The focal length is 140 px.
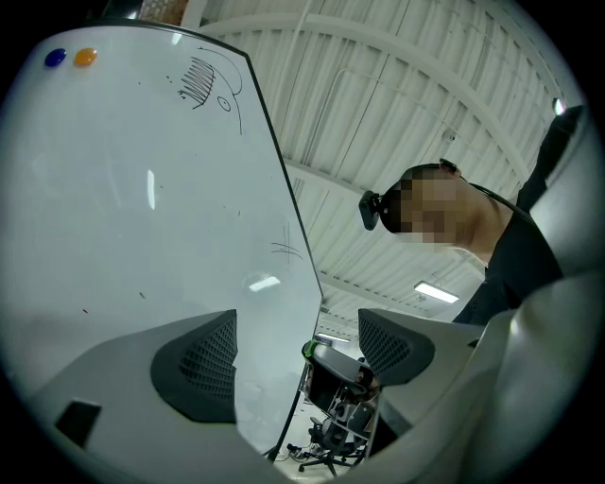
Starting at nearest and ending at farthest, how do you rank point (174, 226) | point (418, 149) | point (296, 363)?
point (174, 226)
point (296, 363)
point (418, 149)

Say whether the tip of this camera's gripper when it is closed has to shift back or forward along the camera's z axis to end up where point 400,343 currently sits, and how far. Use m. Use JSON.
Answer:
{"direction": "back", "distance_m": 0.064}

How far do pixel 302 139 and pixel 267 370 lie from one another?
1.68 meters

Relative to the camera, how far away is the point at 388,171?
4.073 feet

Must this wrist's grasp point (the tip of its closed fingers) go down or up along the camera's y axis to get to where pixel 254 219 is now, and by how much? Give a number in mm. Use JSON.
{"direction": "up", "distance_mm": 99}

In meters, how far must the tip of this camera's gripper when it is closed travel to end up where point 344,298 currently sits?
3.37

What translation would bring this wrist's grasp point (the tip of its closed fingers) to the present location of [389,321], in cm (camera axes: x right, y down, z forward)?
(3.5, -1.3, -5.2)

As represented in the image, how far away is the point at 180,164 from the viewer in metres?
0.15

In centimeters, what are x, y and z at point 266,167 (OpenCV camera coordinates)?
(-9.3, -19.0, 34.3)

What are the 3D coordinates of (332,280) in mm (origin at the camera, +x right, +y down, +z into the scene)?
(596, 784, 2709)

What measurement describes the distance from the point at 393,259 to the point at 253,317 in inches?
89.88

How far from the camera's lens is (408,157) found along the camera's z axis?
1.08m

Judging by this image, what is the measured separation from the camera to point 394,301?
2.71 m

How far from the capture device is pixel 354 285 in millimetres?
2721

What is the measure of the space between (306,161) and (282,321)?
1.50 metres

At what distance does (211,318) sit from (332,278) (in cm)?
283.0

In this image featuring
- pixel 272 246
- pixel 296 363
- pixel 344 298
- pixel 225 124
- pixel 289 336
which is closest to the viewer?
pixel 225 124

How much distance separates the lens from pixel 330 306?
3.60 metres

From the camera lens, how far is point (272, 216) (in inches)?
14.76

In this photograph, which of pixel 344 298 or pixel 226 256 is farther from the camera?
pixel 344 298

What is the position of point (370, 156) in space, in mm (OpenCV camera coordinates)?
(668, -825, 1204)

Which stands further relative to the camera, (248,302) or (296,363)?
(296,363)

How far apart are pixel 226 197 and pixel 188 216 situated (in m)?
0.08

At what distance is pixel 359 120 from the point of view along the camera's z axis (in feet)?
3.32

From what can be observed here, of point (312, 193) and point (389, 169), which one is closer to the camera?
point (389, 169)

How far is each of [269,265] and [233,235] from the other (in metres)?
0.14

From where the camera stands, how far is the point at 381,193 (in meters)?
1.41
